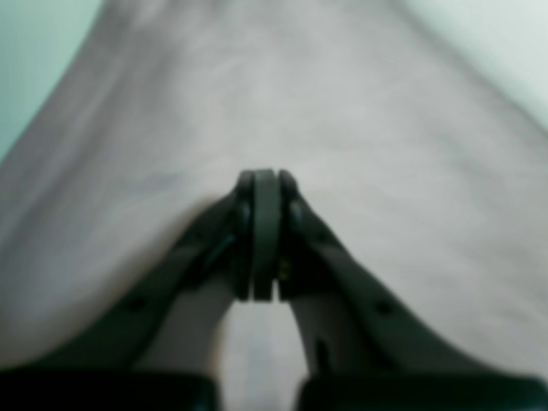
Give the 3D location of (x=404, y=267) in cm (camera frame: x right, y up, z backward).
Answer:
(7.2, -3.5, -17.6)

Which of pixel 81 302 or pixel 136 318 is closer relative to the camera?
pixel 136 318

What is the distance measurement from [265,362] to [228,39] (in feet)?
0.497

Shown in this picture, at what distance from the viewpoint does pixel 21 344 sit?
0.116 metres

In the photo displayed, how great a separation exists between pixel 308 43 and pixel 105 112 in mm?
100

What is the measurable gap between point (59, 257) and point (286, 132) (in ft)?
0.370

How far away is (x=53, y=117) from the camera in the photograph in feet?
0.388

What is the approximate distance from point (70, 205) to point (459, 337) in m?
0.218

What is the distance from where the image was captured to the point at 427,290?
0.181 m

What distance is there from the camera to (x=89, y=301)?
0.123m

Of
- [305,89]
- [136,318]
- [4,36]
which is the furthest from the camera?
[305,89]

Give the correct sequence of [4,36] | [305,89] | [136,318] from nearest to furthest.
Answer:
[136,318]
[4,36]
[305,89]

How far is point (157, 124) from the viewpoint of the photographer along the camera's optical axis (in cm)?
13.2

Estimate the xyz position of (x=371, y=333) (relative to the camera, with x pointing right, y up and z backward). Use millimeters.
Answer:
(18, -23, -57)

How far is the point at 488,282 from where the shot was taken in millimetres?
195

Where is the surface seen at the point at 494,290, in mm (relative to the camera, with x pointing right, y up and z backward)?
(136, -53, -197)

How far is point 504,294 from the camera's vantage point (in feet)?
0.655

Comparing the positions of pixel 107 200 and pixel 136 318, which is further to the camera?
pixel 107 200

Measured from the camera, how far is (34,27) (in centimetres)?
11.5

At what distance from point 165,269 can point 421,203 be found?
153 millimetres

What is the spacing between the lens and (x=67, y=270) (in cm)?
12.1

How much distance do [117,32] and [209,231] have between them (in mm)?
100

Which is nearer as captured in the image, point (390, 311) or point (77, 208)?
point (390, 311)
